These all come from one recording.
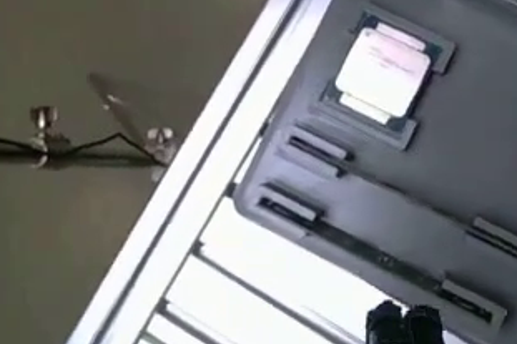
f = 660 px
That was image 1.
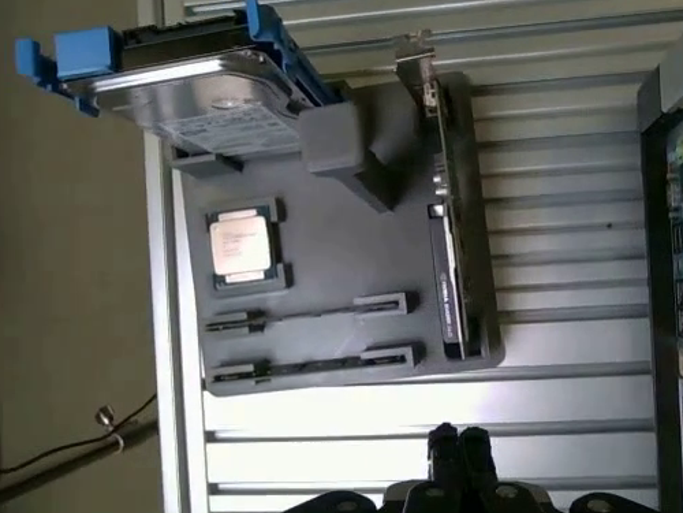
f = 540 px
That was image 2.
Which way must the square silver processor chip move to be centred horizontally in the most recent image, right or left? right
